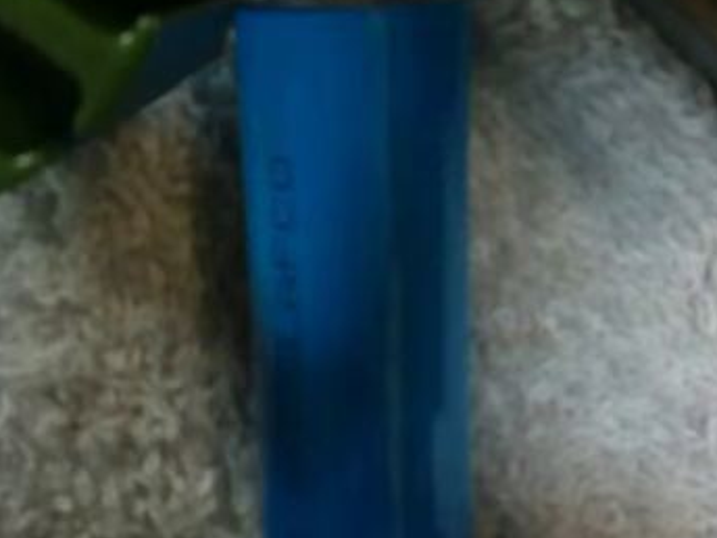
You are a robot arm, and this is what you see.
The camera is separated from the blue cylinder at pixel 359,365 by 7.8 cm.
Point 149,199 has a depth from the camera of 10.5 cm.
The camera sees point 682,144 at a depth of 10.2 cm.
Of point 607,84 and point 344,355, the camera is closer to point 344,355.
